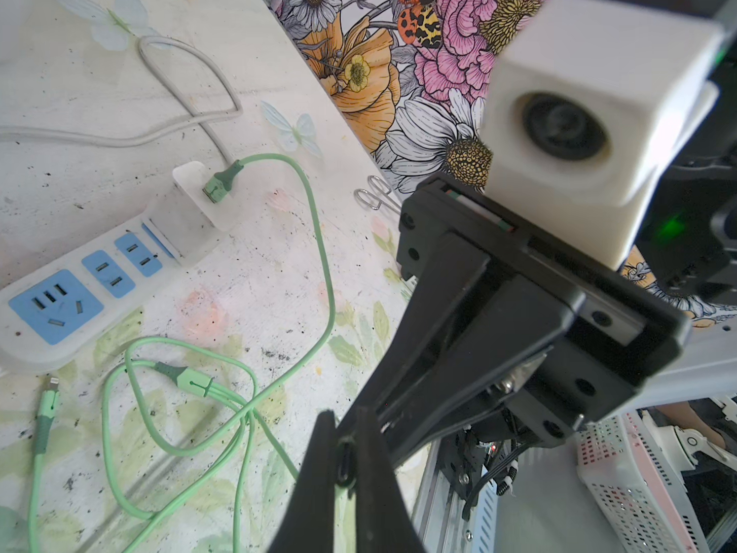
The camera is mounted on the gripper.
The forward offset of the white power strip near 57,308 from the gripper's fingertips along the gripper's pointing direction is 4.2 inches.
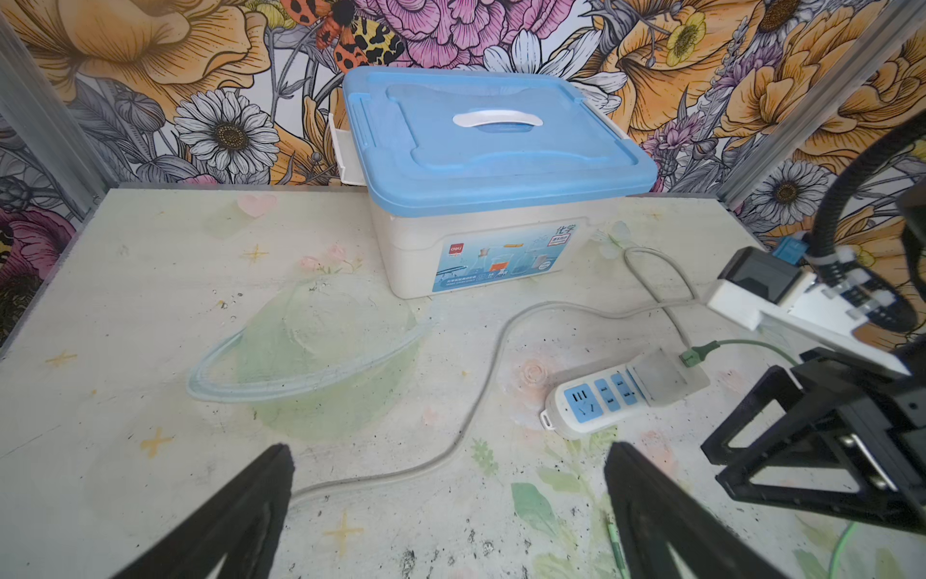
The forward offset of the white power strip near 599,399 from the gripper's fingertips along the gripper's pointing direction is 7.9 inches.
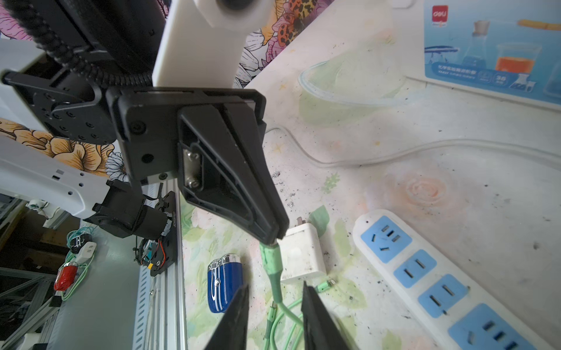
The forward offset of the power strip near 464,317 from the gripper's fingertips along the gripper's pointing direction is 1.2 inches.
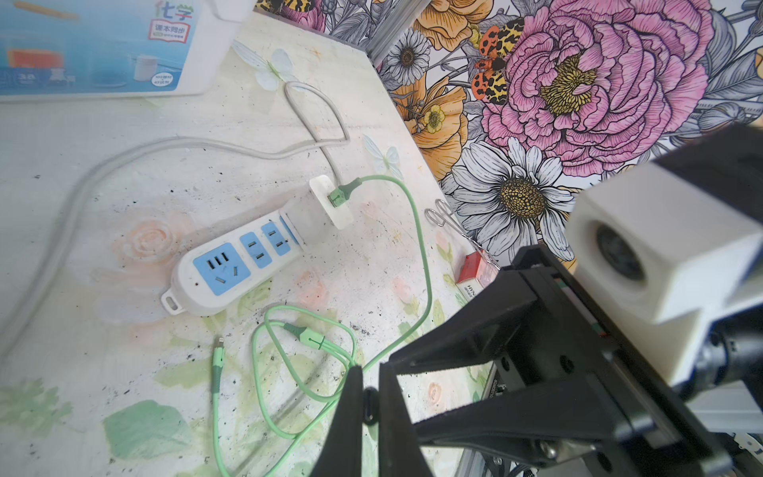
The forward offset of the white power strip near 237,260 from the gripper's fingertips along the gripper's pointing direction is 5.6 inches.
